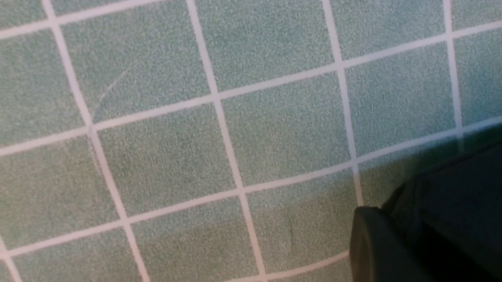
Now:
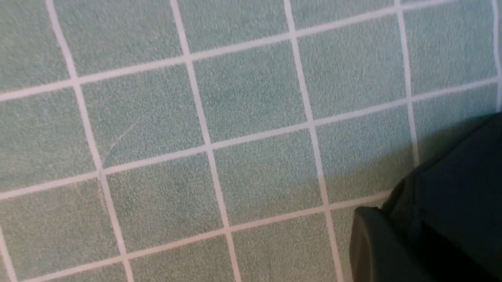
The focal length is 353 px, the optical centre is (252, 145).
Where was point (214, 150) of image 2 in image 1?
[222, 100]
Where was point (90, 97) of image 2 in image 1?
[73, 40]
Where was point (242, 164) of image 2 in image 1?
[255, 116]
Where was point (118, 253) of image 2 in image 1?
[117, 218]
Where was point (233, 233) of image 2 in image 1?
[247, 194]
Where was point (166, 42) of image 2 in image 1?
out of view
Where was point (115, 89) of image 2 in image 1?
[100, 27]
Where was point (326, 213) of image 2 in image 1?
[354, 167]
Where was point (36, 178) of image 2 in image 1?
[17, 137]
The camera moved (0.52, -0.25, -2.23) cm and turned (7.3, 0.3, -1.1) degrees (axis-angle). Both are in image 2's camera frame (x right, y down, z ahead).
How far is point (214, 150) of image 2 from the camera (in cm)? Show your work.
In image 1: (222, 100)
Lens distortion: small
With the camera's turn undone = (222, 100) rotated by (-7.3, -0.3, 1.1) degrees = (221, 145)
Disparity in x = 221 - 214 = 7 px, too small to triangulate
Depth by eye ≈ 15.7 cm
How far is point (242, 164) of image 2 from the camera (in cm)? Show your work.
In image 1: (255, 116)
Lens distortion: small
With the camera's turn undone = (255, 116) rotated by (-7.3, -0.3, 1.1) degrees = (253, 161)
Disparity in x = 253 - 242 = 11 px
Pixels from centre = 253 - 252 = 1 px
Depth = (focal length × move right - pixels from centre × move ahead) / disparity = (353 × 0.52 - 1 × (-2.23)) / 11 = (183.56 - (-2.23)) / 11 = 185.79 / 11 = 16.9 cm
